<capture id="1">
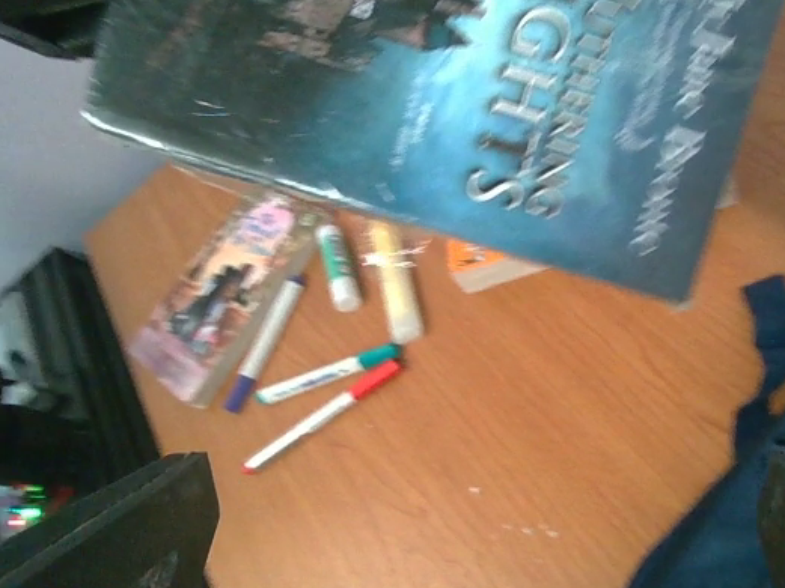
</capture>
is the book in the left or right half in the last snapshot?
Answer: right
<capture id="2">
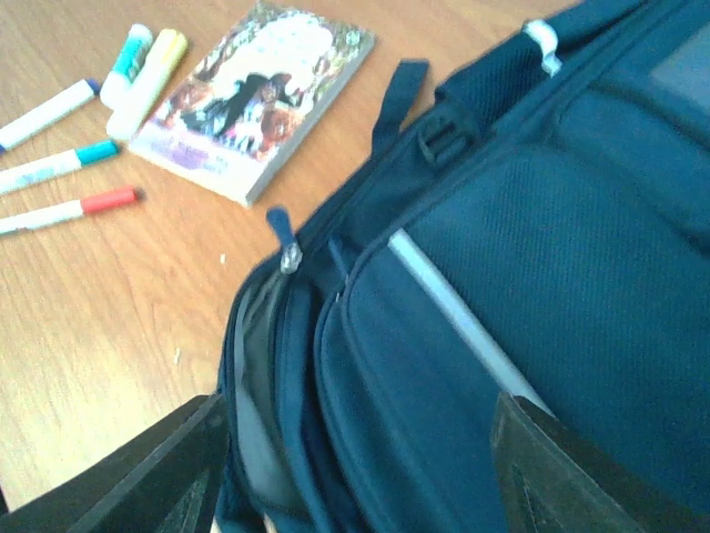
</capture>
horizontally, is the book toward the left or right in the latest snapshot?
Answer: left
